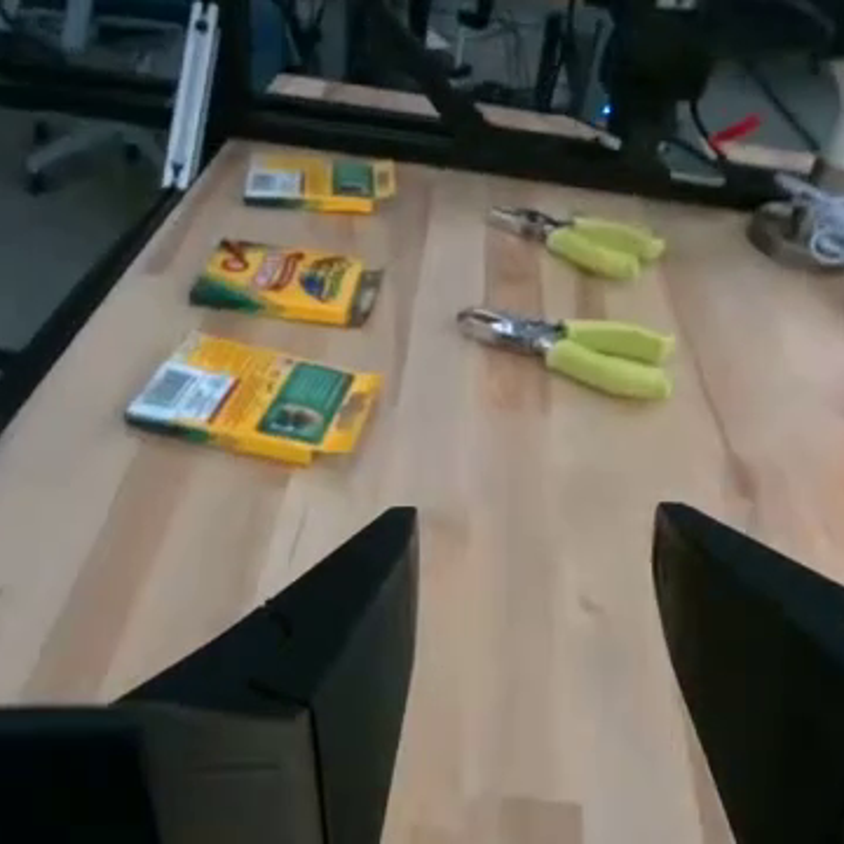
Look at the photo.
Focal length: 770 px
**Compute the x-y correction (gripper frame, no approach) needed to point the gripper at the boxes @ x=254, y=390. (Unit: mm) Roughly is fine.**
Move the gripper 128 millimeters left and 73 millimeters down.

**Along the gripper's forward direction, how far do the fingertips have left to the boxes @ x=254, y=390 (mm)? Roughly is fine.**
281 millimeters along the approach axis.

